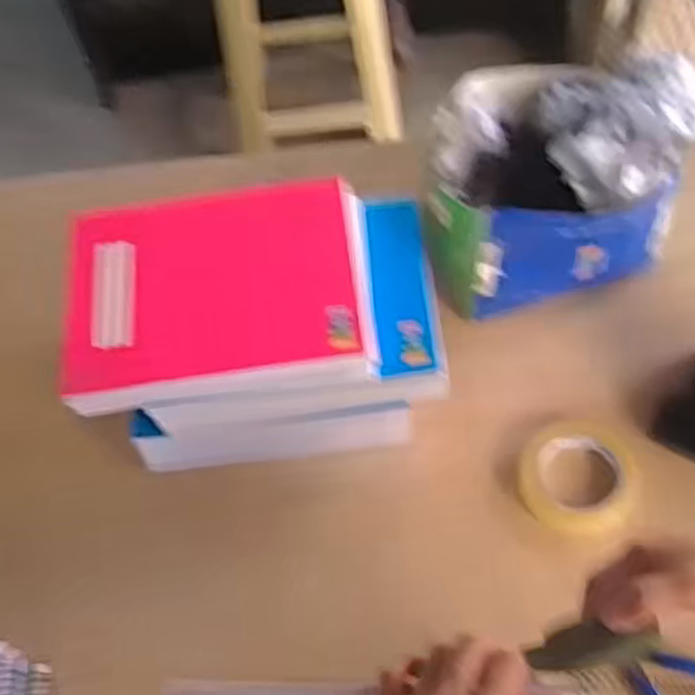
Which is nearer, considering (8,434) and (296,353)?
(296,353)

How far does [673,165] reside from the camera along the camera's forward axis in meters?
0.736

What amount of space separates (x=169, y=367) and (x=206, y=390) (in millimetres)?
37

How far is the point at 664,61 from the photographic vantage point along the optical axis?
2.385 feet

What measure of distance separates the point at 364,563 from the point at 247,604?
136 millimetres

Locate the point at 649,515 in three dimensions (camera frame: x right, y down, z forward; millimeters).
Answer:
(277, 157, 665)

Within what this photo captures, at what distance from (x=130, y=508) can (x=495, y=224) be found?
467 mm

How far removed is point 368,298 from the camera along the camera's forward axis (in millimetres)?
705

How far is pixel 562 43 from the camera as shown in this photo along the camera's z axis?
2510 millimetres

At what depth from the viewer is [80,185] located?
1.377 meters

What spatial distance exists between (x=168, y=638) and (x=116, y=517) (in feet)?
0.458

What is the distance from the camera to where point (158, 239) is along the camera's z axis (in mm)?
741

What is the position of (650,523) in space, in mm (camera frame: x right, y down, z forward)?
(278, 163, 663)

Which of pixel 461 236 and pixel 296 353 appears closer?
pixel 296 353

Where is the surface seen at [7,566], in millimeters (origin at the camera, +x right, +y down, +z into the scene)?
(-336, 225, 767)

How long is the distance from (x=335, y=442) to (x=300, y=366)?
0.674 ft

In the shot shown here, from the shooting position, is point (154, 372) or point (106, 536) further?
point (106, 536)

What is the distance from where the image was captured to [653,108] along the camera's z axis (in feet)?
2.358

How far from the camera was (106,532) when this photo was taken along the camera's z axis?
802 mm

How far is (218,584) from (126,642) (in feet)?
0.363

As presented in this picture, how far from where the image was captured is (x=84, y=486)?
2.628 ft
